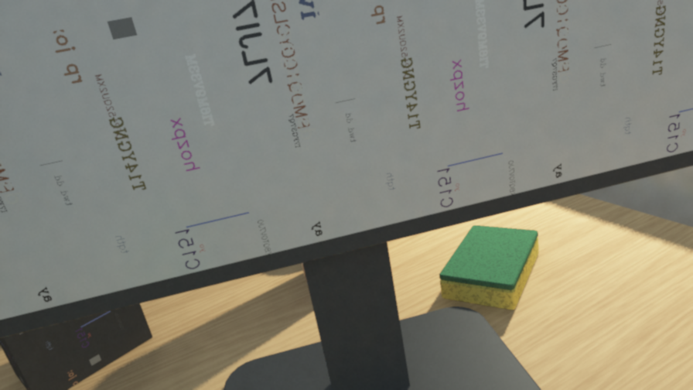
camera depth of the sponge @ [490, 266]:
45.9 centimeters
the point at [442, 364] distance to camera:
37.8 centimeters
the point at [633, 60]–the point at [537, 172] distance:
8.5 centimeters
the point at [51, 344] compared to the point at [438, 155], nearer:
The point at [438, 155]
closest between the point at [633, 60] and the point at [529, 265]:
The point at [633, 60]
